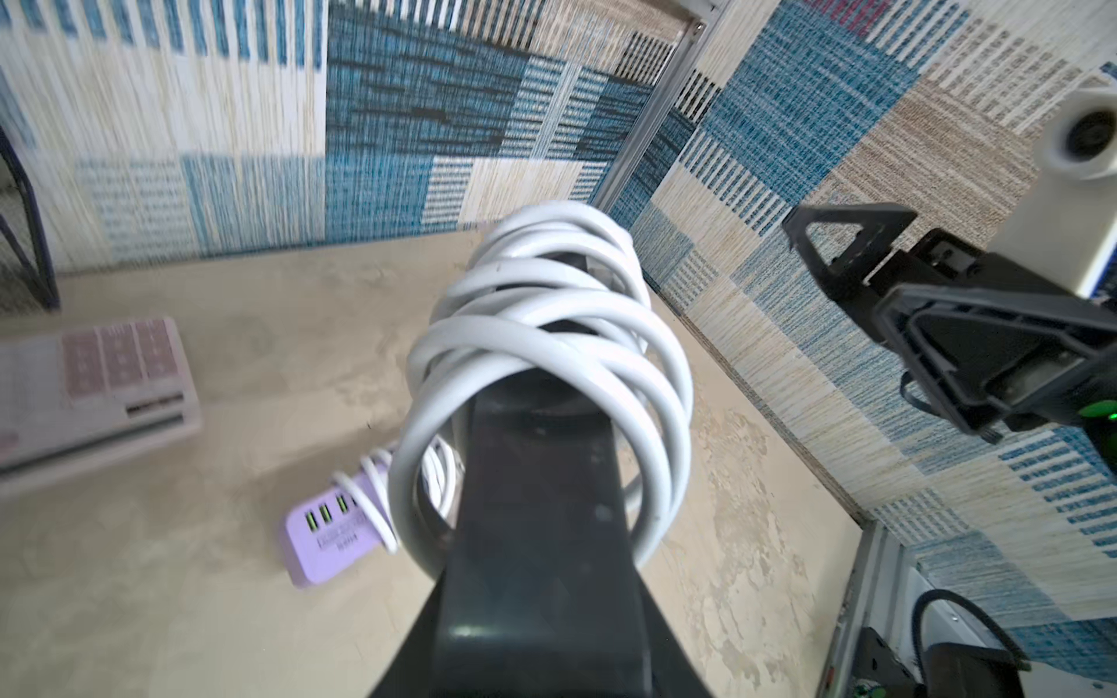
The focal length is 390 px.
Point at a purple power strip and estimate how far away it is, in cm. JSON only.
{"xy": [327, 536], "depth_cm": 25.9}
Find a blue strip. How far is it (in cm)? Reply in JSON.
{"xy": [172, 37], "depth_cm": 29.0}
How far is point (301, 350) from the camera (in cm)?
39.2
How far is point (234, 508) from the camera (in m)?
0.299
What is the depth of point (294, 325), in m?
0.405
